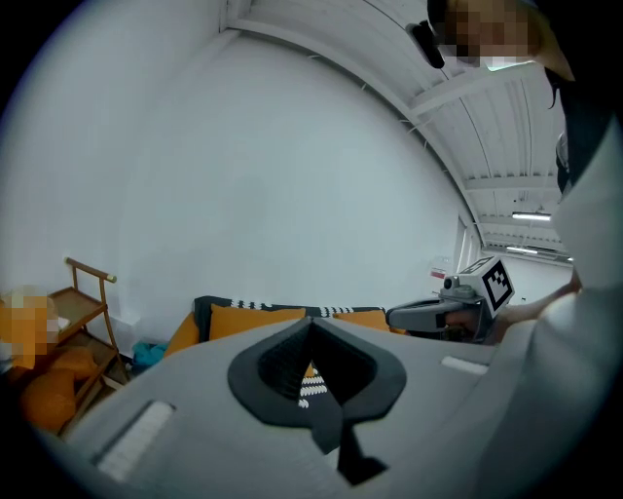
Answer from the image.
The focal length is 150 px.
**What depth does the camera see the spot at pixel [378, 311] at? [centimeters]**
115.9 cm

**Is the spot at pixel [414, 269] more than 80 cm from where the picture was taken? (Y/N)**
Y

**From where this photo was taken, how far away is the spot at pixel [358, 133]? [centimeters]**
106.3 cm

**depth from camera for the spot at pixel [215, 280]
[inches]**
28.7 in

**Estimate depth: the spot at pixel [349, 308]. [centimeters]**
112.2 cm

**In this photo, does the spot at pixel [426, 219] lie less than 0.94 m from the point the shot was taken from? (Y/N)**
N

